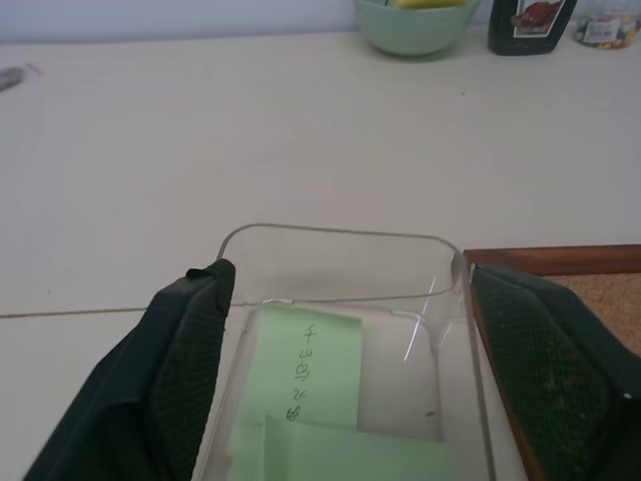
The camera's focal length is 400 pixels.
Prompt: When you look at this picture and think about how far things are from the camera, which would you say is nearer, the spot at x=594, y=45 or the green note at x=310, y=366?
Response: the green note at x=310, y=366

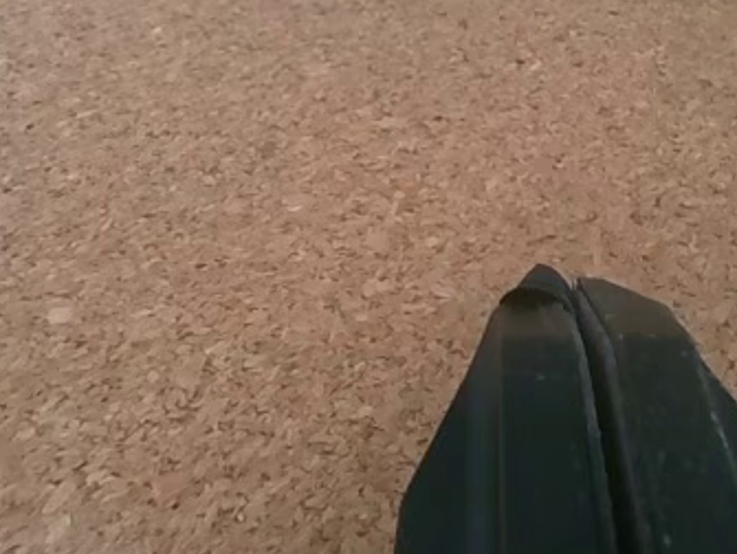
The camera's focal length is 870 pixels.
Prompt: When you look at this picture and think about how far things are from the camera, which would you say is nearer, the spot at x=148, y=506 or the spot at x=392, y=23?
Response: the spot at x=148, y=506

